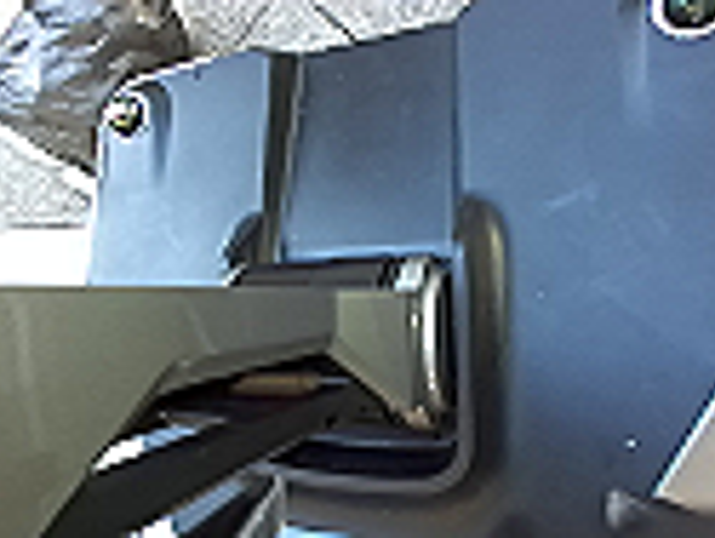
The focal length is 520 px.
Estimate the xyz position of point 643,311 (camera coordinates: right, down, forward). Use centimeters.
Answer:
(20.2, 3.0, 35.9)

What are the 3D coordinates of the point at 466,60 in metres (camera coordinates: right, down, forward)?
(0.092, -0.177, 0.434)

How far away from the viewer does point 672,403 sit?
343 millimetres

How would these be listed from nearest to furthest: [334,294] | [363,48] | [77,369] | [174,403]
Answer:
[77,369]
[174,403]
[334,294]
[363,48]

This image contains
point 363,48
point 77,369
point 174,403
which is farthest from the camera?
point 363,48

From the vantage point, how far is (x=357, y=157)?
0.515 metres

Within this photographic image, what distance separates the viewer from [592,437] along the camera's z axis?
358 millimetres

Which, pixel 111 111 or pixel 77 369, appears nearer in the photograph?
pixel 77 369

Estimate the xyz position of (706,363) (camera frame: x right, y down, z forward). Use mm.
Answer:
(234, 64, 339)

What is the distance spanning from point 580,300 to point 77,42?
95.4 centimetres

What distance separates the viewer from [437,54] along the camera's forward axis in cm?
49.0

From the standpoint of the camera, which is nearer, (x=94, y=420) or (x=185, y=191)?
(x=94, y=420)

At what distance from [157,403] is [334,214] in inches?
12.89

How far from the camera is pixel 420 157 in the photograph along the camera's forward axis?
48.1 centimetres

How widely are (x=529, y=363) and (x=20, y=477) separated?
12.92 inches

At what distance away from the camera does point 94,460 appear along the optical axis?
14.2 centimetres

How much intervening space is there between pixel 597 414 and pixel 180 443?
0.949ft

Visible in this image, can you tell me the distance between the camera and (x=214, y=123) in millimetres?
553

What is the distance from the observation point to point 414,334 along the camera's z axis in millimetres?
329

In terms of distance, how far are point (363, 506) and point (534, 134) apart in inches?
12.68

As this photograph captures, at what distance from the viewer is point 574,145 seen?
39.3 centimetres

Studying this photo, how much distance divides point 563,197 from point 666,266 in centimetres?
8.7

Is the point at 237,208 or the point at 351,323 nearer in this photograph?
the point at 351,323
